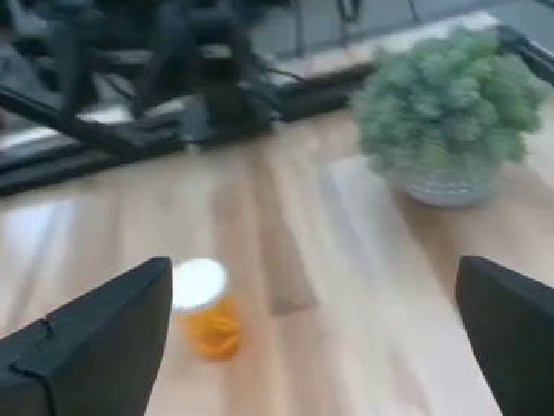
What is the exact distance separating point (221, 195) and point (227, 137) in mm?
101

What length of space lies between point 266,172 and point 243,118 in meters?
0.093

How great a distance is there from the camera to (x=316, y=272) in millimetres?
418

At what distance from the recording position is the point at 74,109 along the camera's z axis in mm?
370

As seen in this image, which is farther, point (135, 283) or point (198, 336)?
point (198, 336)

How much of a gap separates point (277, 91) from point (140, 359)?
58.8 centimetres

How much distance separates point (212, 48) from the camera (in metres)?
0.396

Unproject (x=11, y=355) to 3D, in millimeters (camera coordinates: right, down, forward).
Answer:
(-34, 19, 63)

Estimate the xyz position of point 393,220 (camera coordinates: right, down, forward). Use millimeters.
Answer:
(103, 11, 445)

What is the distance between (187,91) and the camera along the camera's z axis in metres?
0.410

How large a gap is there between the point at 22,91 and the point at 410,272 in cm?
46.6

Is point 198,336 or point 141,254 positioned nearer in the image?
point 198,336

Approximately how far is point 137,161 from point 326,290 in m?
0.334

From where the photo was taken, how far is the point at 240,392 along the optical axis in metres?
0.347

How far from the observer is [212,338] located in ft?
1.192

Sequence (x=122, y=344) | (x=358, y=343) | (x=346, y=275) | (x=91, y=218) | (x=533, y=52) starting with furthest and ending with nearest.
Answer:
(x=533, y=52)
(x=91, y=218)
(x=346, y=275)
(x=358, y=343)
(x=122, y=344)

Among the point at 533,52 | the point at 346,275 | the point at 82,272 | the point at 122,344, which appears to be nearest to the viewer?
the point at 122,344

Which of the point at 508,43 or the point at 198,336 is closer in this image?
the point at 198,336

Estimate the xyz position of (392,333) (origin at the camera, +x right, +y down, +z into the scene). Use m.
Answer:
(0.081, 0.089, 0.357)

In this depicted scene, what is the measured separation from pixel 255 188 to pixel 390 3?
10.112 feet

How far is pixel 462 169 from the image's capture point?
15.28 inches

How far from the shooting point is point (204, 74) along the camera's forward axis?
406 mm

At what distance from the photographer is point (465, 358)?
33.1 cm
